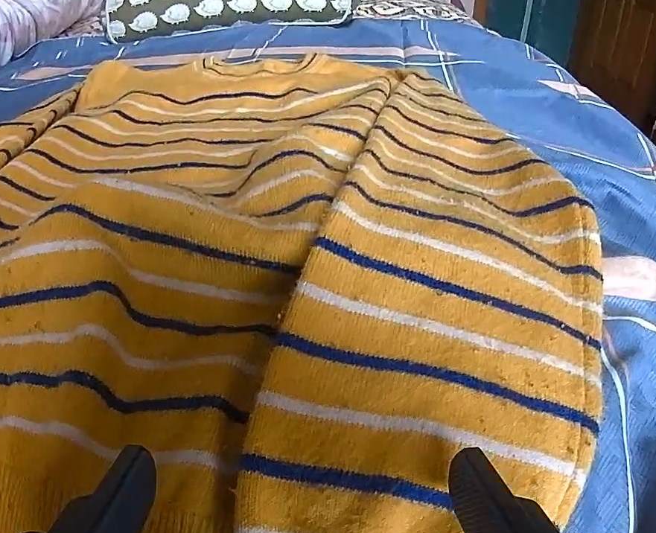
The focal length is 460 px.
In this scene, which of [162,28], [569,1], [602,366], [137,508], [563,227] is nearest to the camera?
[137,508]

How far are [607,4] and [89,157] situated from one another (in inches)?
126.46

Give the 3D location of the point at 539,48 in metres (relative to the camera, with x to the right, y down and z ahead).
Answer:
(1.534, -1.626, 2.820)

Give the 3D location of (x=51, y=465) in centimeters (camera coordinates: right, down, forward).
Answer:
(-9.6, 6.7, 12.7)

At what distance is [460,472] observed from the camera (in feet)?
0.328

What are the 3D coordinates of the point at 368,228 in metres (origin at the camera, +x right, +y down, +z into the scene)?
(0.017, -0.016, 0.188)

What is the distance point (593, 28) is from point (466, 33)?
8.742 feet

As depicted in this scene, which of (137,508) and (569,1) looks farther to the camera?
(569,1)

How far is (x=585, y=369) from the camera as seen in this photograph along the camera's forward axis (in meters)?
0.161

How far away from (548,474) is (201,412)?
121 millimetres

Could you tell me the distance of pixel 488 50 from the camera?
59.4 cm

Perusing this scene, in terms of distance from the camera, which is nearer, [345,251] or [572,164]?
[345,251]

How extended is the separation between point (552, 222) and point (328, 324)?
14.6 centimetres

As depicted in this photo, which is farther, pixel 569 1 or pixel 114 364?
pixel 569 1

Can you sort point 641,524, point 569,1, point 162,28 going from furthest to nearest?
point 569,1
point 162,28
point 641,524

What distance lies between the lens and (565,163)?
0.308 meters

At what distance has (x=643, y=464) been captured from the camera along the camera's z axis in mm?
142

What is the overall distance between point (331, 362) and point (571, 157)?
0.289m

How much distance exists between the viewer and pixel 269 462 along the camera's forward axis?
4.87 inches

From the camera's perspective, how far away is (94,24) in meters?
0.962

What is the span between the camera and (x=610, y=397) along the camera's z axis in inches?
6.24

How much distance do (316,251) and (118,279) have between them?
0.269 ft

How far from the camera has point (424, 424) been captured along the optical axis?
0.134 metres
